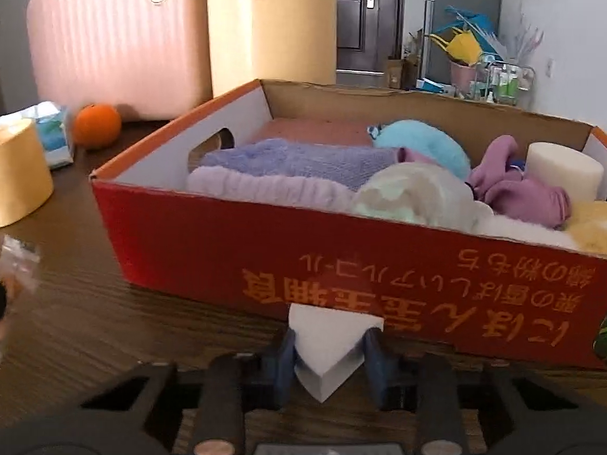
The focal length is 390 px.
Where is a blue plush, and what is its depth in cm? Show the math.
Position in the image: (417, 136)
Edges: (380, 127), (470, 162)
Size in pixels = sqrt((470 - 380)^2 + (162 - 127)^2) = 97 px
Actual size: about 7.9 cm
Distance from the camera = focal length * actual size / size in pixels = 390 * 7.9 / 97 = 31.8 cm
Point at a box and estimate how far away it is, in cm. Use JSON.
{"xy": [501, 298], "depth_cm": 14.7}
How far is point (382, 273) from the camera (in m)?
0.155
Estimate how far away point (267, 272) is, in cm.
17.0
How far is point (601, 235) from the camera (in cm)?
16.2
